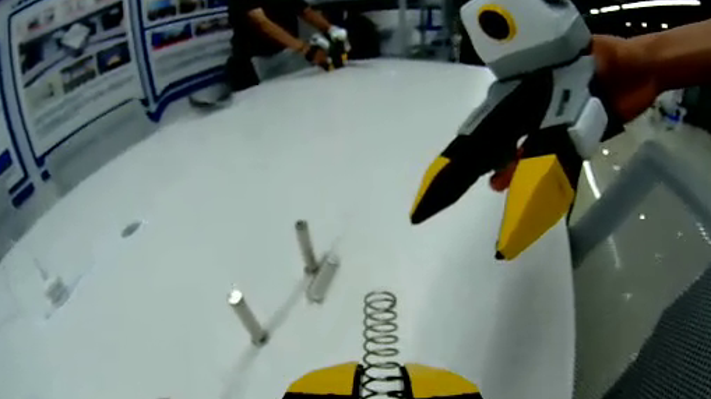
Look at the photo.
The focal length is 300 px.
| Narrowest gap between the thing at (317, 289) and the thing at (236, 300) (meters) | 0.053 m |
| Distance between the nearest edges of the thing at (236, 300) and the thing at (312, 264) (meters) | 0.076 m |
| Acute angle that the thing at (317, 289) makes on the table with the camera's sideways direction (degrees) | 71° |
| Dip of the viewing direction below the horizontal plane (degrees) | 33° |
